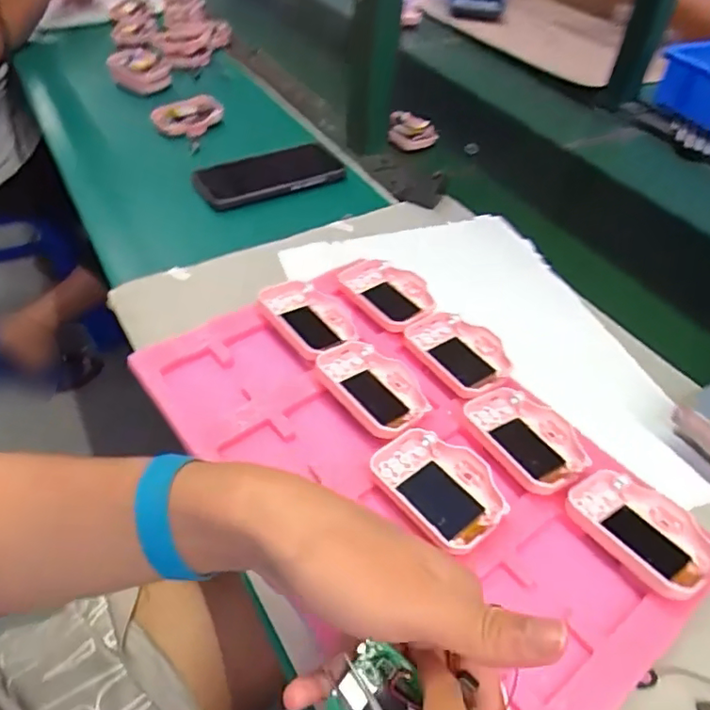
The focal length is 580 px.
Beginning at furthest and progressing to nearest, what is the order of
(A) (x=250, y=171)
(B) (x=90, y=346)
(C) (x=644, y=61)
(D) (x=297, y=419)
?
(B) (x=90, y=346) → (C) (x=644, y=61) → (A) (x=250, y=171) → (D) (x=297, y=419)

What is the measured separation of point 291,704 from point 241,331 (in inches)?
11.14

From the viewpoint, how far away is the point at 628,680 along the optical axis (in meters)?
0.308

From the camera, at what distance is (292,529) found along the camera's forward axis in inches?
9.63

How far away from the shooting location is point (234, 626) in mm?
481

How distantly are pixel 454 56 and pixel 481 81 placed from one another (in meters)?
0.089

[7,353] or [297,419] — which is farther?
[7,353]

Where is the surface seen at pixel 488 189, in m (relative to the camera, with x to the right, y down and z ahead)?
(0.162, -0.201, 0.708)

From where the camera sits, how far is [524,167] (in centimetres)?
77.4

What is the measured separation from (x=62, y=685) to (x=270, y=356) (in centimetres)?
27.6

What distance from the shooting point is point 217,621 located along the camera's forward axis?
0.481m

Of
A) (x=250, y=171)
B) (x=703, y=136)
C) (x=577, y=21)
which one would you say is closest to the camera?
(x=250, y=171)

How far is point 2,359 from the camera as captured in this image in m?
1.445

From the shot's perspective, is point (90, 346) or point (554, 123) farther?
point (90, 346)

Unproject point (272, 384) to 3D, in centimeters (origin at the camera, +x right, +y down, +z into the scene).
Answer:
(-6.1, 2.2, 43.3)

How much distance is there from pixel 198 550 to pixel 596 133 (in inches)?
35.07

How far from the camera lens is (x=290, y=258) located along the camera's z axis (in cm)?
57.7

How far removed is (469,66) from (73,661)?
0.999 metres

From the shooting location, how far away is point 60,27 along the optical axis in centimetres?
100.2

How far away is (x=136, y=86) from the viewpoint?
31.30 inches

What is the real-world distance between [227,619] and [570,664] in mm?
285

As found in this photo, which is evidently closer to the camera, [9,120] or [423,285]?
[423,285]

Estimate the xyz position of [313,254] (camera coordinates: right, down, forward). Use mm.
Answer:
(-42, -100, 580)
